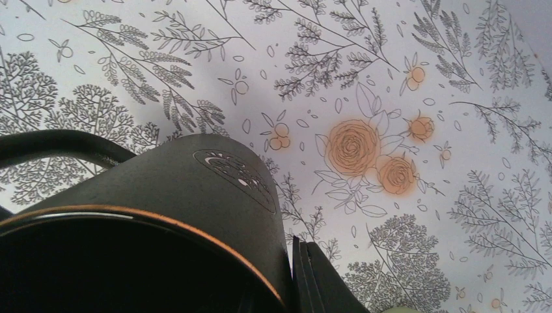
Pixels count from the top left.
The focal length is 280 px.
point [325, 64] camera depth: 18.4 cm
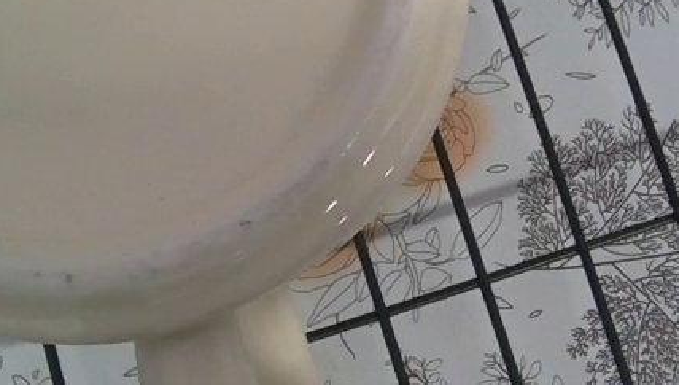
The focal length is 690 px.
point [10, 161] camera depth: 9.1 cm
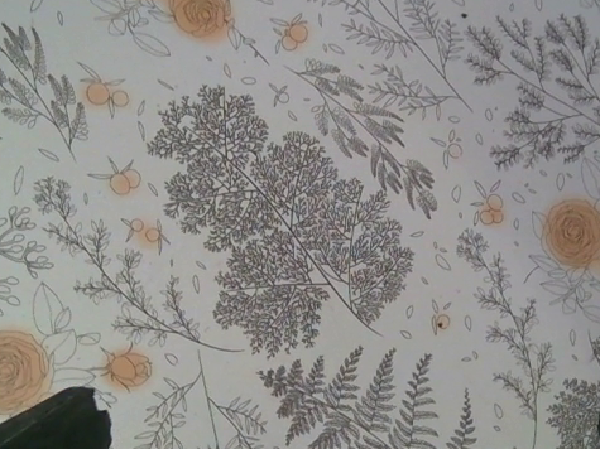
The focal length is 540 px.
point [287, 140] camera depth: 28.9 cm
